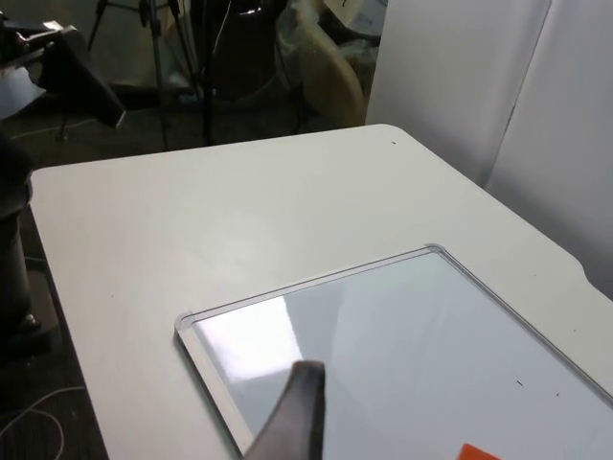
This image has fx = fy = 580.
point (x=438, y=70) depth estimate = 43 in.
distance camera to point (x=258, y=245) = 31 in.
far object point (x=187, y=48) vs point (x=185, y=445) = Point (x=187, y=48).
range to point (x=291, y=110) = 90 in.
